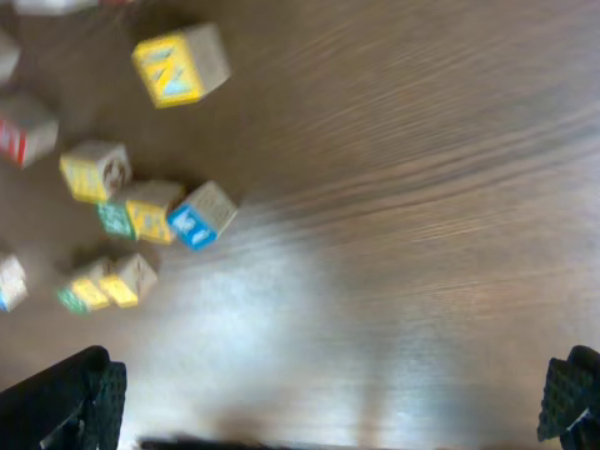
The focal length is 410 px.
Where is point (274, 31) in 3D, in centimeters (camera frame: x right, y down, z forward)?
(-1.3, -9.9, 20.8)

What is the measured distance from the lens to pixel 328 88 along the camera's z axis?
217 mm

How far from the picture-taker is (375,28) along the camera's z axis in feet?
0.625

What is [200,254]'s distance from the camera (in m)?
0.344

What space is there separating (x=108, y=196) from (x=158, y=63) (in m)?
0.123

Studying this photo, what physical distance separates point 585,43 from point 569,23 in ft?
0.037

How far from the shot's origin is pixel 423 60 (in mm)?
192

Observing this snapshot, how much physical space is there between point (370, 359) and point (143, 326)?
261mm

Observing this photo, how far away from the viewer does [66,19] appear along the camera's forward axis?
0.247m

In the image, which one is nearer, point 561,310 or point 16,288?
point 561,310

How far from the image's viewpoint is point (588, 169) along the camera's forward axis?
195 millimetres

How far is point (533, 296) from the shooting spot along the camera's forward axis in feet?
0.830

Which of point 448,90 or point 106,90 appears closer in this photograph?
point 448,90

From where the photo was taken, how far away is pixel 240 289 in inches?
13.95

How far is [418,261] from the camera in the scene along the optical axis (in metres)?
0.268

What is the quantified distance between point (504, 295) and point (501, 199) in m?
0.076

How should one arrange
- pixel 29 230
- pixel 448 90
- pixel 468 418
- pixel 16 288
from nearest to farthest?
pixel 448 90 < pixel 468 418 < pixel 29 230 < pixel 16 288

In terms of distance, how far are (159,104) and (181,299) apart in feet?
0.666

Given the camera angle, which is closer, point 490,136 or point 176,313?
point 490,136

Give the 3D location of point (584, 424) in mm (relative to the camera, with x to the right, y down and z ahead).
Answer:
(57, 40, 79)

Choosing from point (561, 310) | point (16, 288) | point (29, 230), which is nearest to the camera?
point (561, 310)

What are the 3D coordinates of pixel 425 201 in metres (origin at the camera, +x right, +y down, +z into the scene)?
(0.075, -0.014, 0.238)

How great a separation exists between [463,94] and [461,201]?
0.063 metres
